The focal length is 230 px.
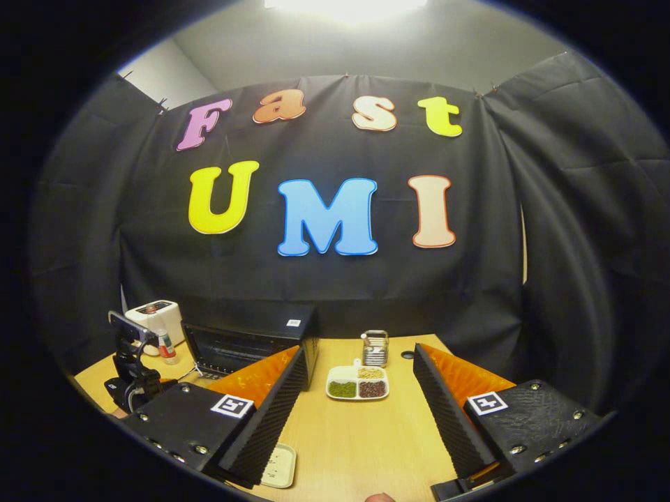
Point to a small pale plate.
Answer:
(280,466)

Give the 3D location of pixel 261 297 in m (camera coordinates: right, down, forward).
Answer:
(-0.256, 0.178, 0.724)

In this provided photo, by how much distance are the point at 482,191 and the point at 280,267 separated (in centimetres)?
82.2

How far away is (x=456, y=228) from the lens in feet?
2.319

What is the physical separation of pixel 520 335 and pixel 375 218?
86.1 cm

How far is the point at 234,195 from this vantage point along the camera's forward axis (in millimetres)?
721

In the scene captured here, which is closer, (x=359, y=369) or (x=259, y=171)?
(x=359, y=369)

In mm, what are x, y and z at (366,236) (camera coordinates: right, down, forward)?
(100, -55, 712)

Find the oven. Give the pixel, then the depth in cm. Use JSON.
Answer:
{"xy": [251, 341], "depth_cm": 44.4}

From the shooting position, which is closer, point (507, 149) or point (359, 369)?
point (359, 369)

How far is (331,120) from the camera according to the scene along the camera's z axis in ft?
2.390

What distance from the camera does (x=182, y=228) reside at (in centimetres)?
72.2

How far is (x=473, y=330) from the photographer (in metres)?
0.688

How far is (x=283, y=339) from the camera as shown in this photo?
432mm

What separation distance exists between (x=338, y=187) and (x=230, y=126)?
23.23 inches

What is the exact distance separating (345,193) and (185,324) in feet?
2.135

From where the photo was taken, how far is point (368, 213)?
715 mm

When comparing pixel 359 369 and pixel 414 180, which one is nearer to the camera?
pixel 359 369

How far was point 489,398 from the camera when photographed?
0.180ft
